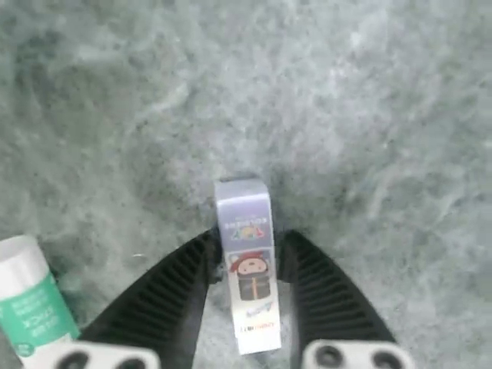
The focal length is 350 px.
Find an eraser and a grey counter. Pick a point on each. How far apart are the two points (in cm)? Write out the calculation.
Eraser: pixel (244, 223), depth ≈ 11.2 cm
Grey counter: pixel (369, 92), depth ≈ 10.7 cm
Gap across the image ≈ 5.6 cm
Depth gap = 11.2 - 10.7 = 0.5 cm
Distance = √(gap across the image² + depth gap²) = √(5.6² + 0.5²) = 5.6 cm
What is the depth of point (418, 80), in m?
0.107
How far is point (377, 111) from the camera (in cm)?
10.9
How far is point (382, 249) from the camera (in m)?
0.124
